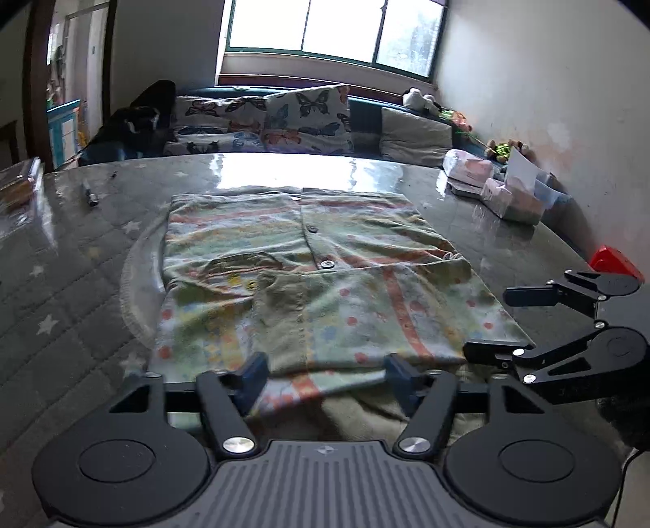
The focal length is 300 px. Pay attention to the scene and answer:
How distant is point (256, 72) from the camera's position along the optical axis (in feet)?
6.86

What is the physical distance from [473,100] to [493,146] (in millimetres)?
593

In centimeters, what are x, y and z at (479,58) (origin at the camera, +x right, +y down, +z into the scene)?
(135.8, -203.3, 186.7)

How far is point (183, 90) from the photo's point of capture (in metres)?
1.53

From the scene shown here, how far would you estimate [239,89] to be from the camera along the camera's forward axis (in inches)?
62.82

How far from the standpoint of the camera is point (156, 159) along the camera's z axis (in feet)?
1.60

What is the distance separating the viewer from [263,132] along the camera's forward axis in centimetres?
166.6

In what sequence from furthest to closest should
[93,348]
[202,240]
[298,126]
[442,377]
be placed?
[298,126] > [202,240] > [93,348] > [442,377]

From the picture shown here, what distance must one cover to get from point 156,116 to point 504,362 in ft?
5.41

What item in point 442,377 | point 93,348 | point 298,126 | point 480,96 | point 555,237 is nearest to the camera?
point 442,377

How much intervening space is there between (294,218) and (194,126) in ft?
5.40

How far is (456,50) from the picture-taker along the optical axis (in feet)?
6.86

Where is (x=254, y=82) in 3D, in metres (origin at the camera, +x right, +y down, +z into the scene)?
(-0.559, -1.560, 1.883)

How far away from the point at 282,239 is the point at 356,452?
11.29 inches

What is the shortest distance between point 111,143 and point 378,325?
57.97 inches

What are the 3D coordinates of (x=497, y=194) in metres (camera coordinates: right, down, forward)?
(0.339, -0.181, 0.512)

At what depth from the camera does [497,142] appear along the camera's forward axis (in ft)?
6.42

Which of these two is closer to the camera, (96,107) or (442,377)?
(442,377)

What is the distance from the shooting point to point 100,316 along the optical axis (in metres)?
0.20

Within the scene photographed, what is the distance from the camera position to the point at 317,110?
1710 millimetres

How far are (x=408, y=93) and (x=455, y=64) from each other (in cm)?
87.6

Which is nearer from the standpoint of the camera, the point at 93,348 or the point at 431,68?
the point at 93,348

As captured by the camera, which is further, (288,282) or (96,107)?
(96,107)
